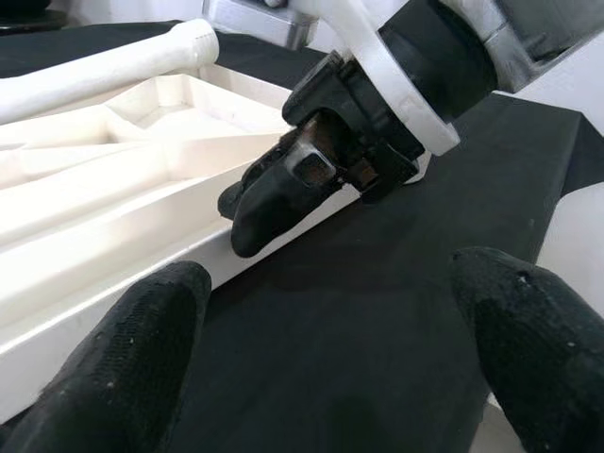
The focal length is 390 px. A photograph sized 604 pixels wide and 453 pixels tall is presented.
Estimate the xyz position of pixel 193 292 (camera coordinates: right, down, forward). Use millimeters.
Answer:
(-25, 15, 87)

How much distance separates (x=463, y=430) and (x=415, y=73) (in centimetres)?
15.5

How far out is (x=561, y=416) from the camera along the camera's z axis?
0.062 m

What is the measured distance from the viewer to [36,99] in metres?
0.313

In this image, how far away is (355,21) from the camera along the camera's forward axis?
5.16 inches

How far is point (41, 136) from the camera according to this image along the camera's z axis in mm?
276

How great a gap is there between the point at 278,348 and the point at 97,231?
105mm

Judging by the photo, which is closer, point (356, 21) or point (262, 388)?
point (356, 21)

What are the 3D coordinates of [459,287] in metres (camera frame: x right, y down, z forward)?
(0.038, 0.015, 0.094)

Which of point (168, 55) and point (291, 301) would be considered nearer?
point (291, 301)

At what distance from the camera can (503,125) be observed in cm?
46.7

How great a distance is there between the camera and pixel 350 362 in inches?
7.69

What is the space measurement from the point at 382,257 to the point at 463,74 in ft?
0.484

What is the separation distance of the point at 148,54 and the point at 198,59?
48 millimetres

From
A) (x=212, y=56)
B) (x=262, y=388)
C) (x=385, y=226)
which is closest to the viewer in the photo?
(x=262, y=388)

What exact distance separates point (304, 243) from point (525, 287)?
0.625 feet

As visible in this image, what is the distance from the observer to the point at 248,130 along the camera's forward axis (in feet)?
1.122

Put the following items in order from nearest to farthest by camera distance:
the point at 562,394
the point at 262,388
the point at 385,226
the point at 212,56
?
the point at 562,394 → the point at 262,388 → the point at 385,226 → the point at 212,56

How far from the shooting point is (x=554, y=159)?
0.398m

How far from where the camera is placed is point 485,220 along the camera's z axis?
0.304 m

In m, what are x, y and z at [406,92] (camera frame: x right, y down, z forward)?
(0.034, -0.044, 0.128)

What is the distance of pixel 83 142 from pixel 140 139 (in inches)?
2.11
